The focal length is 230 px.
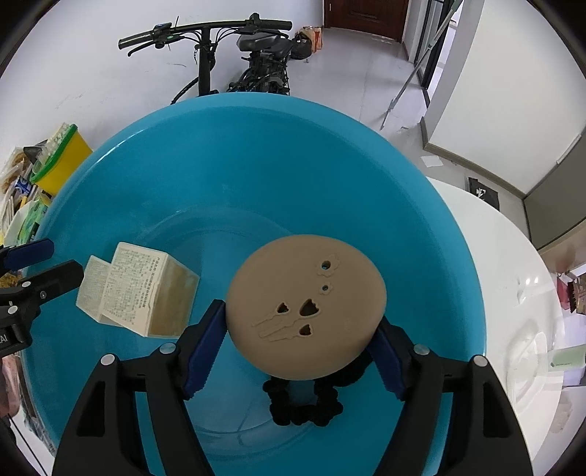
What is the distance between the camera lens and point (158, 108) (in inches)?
27.21

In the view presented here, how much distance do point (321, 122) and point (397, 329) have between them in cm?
13.1

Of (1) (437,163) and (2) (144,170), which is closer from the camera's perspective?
(2) (144,170)

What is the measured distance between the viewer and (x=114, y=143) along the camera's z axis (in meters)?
0.15

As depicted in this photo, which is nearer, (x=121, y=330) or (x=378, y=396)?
(x=378, y=396)

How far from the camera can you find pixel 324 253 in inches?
4.27

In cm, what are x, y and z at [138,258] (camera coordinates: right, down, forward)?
(-11.3, 1.0, 14.0)

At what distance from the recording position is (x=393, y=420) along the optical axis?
0.08 meters

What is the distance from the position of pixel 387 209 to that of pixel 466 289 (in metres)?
0.07

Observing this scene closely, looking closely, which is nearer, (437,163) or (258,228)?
(258,228)

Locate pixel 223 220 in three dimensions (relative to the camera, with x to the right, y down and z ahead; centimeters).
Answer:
(-6.4, -2.3, 20.7)

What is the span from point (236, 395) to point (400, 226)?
176mm

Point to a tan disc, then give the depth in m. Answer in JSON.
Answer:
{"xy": [306, 306], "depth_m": 0.097}

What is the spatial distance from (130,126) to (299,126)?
6.56 inches

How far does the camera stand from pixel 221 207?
0.21 metres

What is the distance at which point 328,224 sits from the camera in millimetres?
167

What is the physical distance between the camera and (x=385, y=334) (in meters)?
0.08

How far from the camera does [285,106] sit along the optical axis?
142 mm
